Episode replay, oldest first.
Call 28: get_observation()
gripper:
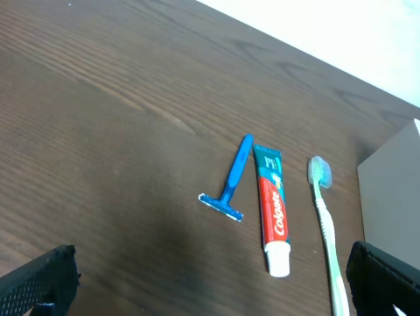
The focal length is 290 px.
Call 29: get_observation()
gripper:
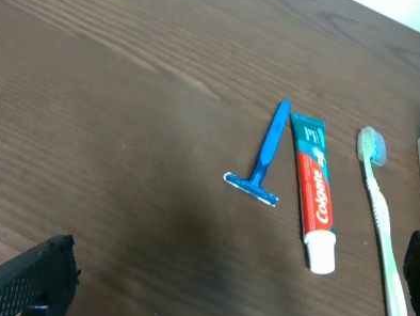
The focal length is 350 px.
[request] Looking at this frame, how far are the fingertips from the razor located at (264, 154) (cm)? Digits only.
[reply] 19.3
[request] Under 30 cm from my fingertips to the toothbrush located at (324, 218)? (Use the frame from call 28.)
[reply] yes
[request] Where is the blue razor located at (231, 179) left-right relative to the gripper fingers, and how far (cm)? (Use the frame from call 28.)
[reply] right by 2.5
